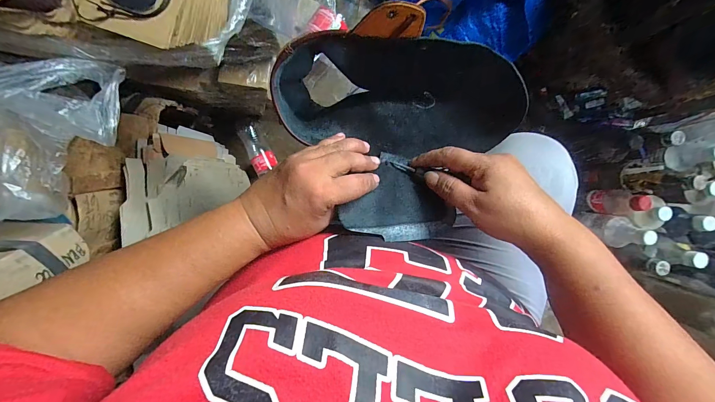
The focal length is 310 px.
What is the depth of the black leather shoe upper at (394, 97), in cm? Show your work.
Endpoints: (269, 84), (528, 106)
Actual size ≈ 27.2 cm
Apparent size = √((528 - 269)² + (106 - 84)²) = 260 px
Distance = focal length × actual size / apparent size = 310 × 27.2 / 260 = 32.4 cm
